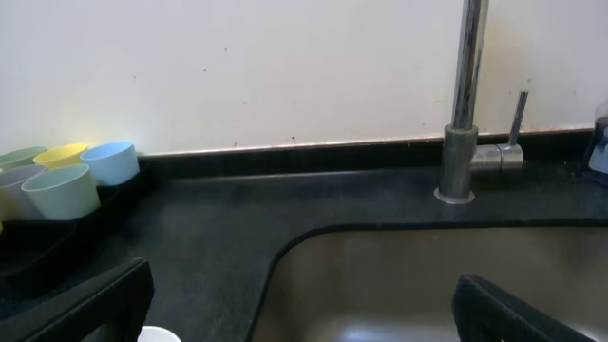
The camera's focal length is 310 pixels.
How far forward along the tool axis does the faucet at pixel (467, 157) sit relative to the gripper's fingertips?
0.263 meters forward.
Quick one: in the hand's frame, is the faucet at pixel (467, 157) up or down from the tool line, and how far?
0.082 meters down.
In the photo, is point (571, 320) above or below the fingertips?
Below.
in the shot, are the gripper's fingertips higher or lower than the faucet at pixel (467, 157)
Lower.
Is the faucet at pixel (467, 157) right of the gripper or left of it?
right
